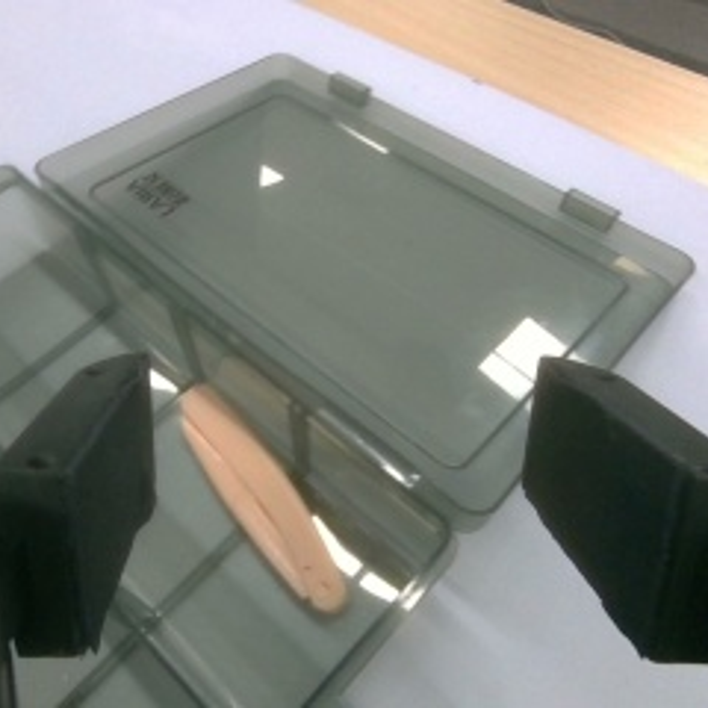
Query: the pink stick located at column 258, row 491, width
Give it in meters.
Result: 0.019m.
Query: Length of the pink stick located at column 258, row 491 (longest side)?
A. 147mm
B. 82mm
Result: B
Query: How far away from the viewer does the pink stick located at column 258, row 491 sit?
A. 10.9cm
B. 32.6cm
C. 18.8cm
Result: C
